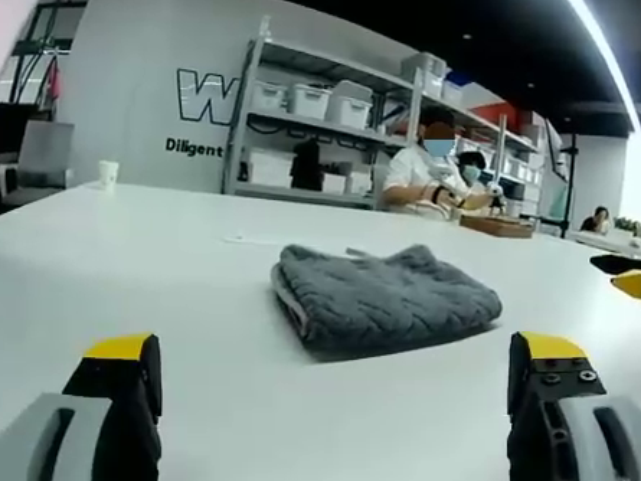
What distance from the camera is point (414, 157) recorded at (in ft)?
5.339

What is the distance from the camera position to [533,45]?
89.62 inches

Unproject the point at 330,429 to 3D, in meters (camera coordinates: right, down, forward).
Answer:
(0.005, 0.113, 0.156)

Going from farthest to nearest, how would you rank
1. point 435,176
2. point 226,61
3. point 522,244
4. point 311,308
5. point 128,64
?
1. point 226,61
2. point 128,64
3. point 435,176
4. point 522,244
5. point 311,308

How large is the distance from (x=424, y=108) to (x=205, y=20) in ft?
7.995

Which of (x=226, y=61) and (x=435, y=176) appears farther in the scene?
(x=226, y=61)

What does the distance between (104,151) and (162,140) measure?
555 mm

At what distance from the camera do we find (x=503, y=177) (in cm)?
331.6

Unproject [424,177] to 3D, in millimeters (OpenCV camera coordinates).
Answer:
(574, -339, 1593)

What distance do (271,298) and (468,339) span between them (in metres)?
0.216

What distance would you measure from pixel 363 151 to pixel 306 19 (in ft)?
5.178

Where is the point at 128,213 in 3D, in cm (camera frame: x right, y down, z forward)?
(-40.3, -4.4, 54.9)

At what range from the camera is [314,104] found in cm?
217.4

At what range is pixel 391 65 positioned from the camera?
9.948 feet

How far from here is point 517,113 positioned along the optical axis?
4041 millimetres

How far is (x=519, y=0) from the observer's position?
1.664m

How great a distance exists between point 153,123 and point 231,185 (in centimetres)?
99.6

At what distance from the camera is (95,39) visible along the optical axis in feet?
5.403

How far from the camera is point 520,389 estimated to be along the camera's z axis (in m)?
0.074

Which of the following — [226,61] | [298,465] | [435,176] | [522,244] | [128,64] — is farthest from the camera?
[226,61]

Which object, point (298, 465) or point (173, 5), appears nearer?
point (298, 465)

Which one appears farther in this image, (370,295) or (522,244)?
(522,244)

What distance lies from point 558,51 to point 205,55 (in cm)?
387.9
